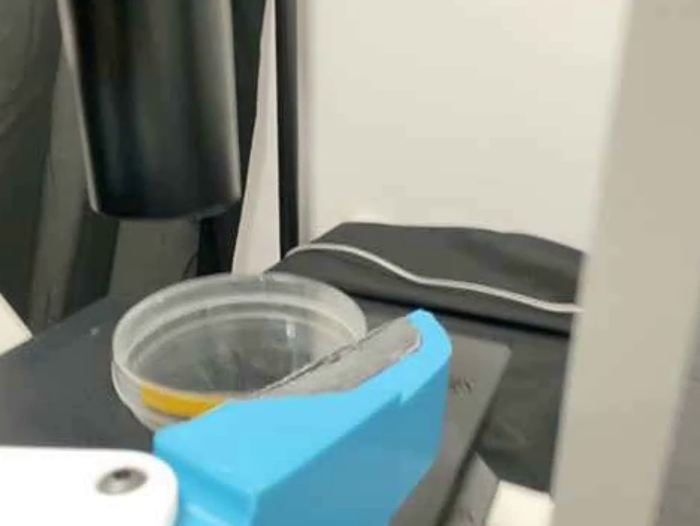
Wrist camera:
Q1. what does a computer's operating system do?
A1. it manages the hardware and lets other programs run.

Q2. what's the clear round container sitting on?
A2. a flat dark surface

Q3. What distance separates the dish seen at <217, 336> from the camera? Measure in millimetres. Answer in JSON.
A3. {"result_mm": 249}

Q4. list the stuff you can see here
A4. clear round container, blue gripper finger, black cylinder, dark fabric with a light cord or trim, pale panels

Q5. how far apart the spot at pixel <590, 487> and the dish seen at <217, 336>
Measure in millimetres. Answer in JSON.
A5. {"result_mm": 140}

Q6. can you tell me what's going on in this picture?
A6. a blue and white gripper is next to a clear round container on a dark surface, with a black cylinder hanging above and dark fabric behind.

